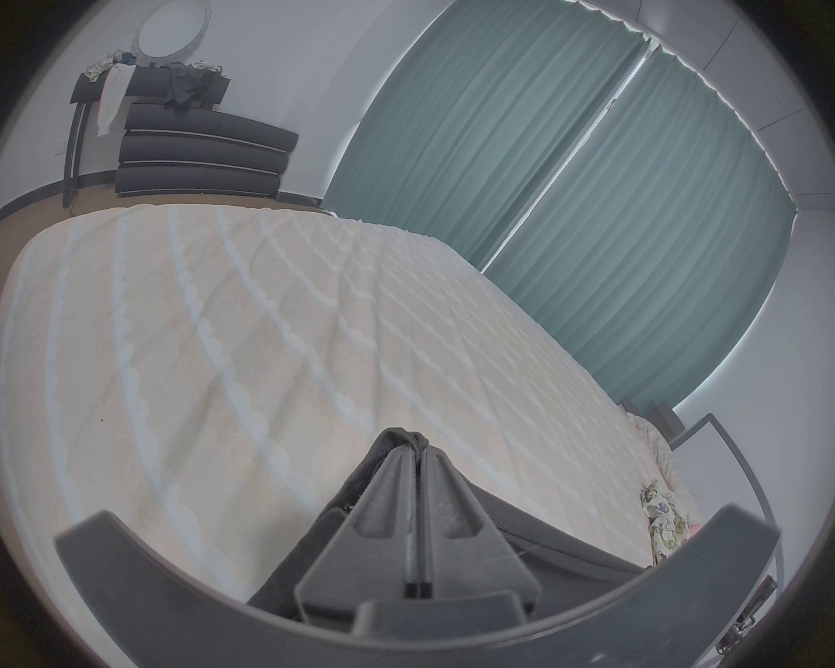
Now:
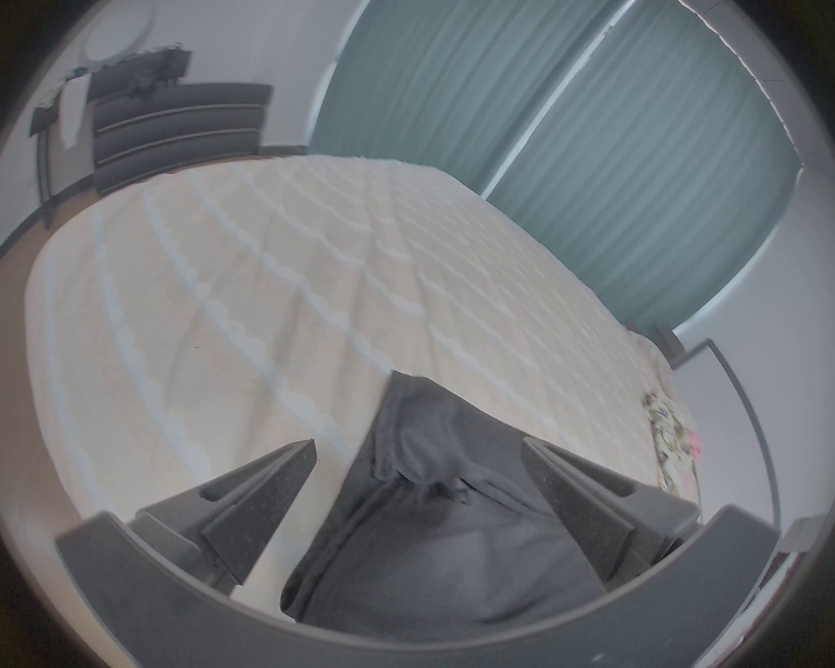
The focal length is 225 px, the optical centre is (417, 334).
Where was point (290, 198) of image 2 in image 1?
[258, 257]
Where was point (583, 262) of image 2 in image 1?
[580, 340]
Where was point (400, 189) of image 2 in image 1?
[390, 259]
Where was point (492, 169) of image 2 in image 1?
[493, 244]
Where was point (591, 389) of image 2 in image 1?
[582, 501]
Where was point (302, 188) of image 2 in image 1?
[278, 247]
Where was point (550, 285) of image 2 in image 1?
[544, 372]
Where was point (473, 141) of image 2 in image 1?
[477, 215]
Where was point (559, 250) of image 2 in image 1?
[556, 327]
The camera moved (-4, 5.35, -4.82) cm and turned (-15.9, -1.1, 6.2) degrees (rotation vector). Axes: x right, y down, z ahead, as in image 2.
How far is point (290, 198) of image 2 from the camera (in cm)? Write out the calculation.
In image 1: (258, 257)
Lens distortion: too large to triangulate
Depth ≈ 28.7 cm
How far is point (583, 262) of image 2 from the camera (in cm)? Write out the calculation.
In image 1: (580, 340)
Lens distortion: too large to triangulate
Depth ≈ 126.2 cm
